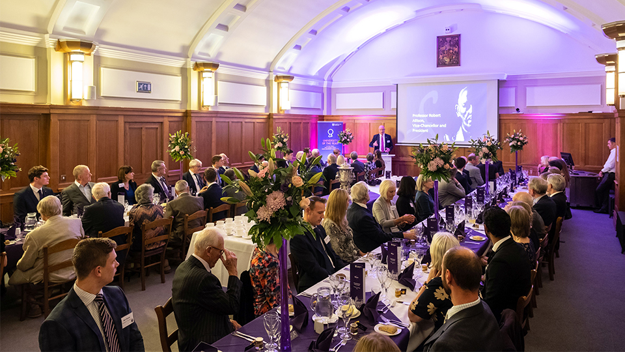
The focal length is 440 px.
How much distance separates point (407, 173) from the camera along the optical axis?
1547cm

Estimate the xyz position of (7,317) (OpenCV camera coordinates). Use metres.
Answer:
(-3.39, 1.57, 4.92)

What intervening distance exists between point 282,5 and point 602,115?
9119mm

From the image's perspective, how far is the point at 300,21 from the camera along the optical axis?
1229cm

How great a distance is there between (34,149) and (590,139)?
1346 cm

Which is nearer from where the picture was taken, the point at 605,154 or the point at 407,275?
the point at 407,275

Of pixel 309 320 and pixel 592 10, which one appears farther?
pixel 592 10

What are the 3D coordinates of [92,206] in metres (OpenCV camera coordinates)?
(-2.71, 0.38, 5.45)

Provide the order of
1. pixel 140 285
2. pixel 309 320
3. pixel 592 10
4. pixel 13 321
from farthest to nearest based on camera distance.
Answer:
pixel 592 10 > pixel 140 285 > pixel 13 321 > pixel 309 320

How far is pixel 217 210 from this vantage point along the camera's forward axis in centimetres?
680

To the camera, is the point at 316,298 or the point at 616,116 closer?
the point at 316,298

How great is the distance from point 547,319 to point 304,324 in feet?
11.4

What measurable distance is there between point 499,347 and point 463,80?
13.2m

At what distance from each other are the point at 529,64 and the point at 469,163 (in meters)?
5.63

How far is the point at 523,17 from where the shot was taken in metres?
13.1

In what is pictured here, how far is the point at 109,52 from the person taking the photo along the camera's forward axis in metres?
8.77

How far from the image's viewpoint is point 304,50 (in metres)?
13.6

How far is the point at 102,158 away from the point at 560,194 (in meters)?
8.25

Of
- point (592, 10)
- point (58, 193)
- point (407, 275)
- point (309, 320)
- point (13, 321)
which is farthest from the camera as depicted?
point (592, 10)

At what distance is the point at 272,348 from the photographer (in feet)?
8.43

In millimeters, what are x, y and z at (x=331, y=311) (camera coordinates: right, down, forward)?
(120, 873, 2859)

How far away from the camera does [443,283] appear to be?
2584 millimetres

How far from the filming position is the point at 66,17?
7613mm
